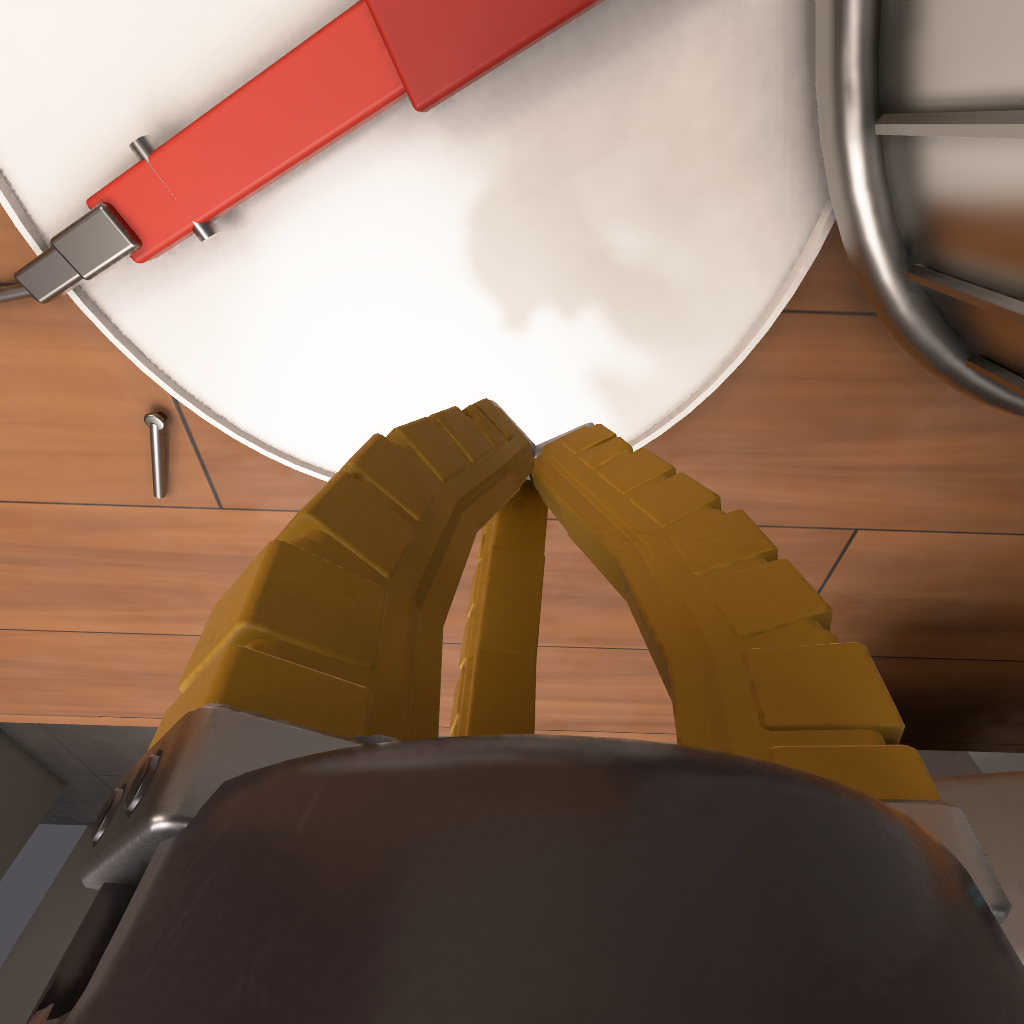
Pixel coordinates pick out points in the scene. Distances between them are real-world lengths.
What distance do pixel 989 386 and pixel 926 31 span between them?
0.445ft

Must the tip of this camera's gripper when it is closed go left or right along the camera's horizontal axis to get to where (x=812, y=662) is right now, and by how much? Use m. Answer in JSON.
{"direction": "right", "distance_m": 0.035}

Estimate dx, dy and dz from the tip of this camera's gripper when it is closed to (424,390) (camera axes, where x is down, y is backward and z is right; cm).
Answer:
(-4.3, -8.9, -4.4)

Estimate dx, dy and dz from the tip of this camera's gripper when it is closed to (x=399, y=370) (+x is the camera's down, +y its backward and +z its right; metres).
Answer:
(-0.051, -0.083, -0.054)

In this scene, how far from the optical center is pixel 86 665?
0.39 m

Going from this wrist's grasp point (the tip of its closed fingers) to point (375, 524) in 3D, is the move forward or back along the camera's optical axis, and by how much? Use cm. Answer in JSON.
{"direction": "back", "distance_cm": 6.8}

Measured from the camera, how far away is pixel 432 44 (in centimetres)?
13.8

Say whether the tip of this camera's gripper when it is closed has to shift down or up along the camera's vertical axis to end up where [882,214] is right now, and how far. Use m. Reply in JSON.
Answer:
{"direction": "up", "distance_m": 0.085}

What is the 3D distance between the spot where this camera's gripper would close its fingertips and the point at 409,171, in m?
0.12

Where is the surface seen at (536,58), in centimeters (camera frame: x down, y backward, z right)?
(-14.2, -15.4, 0.8)

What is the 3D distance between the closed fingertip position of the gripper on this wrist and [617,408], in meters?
0.11

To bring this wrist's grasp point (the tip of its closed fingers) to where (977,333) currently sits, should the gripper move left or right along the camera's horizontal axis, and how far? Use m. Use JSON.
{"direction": "right", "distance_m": 0.154}

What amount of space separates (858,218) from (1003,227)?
4.8cm

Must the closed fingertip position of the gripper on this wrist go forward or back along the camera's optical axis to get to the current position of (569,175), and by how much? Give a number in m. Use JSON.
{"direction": "forward", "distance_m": 0.038}

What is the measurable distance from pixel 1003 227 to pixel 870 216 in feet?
0.15

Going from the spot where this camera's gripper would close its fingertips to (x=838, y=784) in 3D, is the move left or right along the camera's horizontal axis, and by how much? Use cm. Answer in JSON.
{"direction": "right", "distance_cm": 1.9}

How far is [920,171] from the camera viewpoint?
0.14 m

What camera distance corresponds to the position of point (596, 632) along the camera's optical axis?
35.1cm

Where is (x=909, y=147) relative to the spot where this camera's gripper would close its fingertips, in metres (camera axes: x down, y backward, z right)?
(-0.092, -0.005, 0.109)

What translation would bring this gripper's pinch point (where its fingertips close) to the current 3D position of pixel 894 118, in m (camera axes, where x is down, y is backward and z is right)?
(-0.096, 0.000, 0.100)
